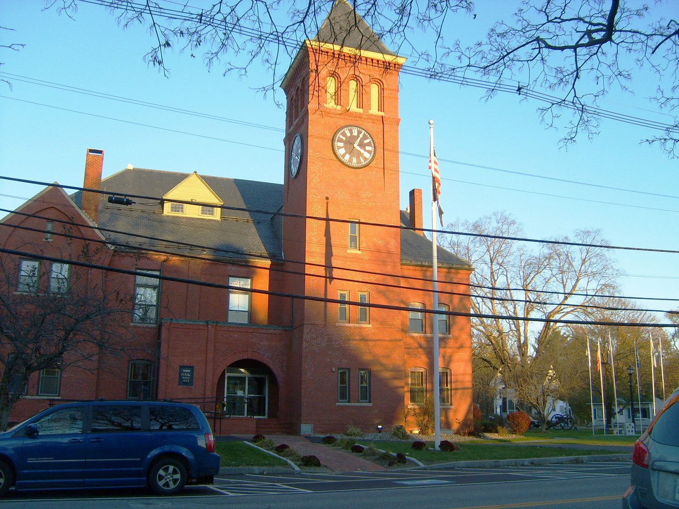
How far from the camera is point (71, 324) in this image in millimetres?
18297

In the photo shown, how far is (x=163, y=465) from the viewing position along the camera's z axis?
44.7 feet

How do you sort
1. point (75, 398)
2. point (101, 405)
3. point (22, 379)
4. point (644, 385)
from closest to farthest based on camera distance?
point (101, 405)
point (22, 379)
point (75, 398)
point (644, 385)

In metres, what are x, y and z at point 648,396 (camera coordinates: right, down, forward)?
(31.93, 14.72, 67.12)

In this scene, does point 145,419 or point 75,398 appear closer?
point 145,419

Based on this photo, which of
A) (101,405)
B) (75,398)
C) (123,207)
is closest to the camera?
(101,405)

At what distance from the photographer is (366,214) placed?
32.0 m

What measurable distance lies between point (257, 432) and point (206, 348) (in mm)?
4563

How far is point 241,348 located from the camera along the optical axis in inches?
1226

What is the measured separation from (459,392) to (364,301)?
313 inches

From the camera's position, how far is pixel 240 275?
3344 cm

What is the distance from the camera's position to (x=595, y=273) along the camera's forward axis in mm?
45000

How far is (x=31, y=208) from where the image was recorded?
29844mm

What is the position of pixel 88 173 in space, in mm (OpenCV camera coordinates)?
(-12540, -4074, 32500)

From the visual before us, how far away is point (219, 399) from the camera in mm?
31094

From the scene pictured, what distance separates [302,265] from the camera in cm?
3150

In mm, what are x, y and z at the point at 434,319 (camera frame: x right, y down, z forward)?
(3467, 2379, 23781)

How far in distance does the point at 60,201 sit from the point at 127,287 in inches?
196

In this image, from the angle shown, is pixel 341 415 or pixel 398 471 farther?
pixel 341 415

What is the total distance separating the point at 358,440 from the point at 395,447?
8.41ft

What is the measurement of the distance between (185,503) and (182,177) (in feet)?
93.7

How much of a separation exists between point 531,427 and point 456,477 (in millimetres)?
36758
